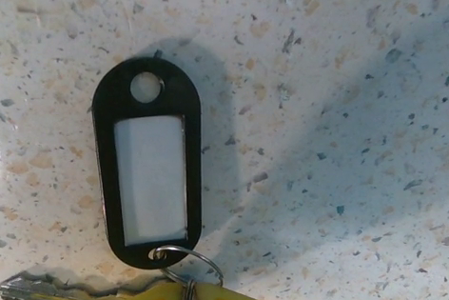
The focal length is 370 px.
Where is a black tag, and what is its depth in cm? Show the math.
Pixel: (116, 107)
Opposite edges: (99, 163), (199, 162)
Span in pixels = sqrt((199 - 99)^2 + (163 - 162)^2) = 100 px
Actual span ≈ 2.2 cm
Depth = focal length * actual span / span in pixels = 370 * 2.2 / 100 = 8.1 cm
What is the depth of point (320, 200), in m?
0.095
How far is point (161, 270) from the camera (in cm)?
9.4
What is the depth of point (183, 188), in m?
0.086
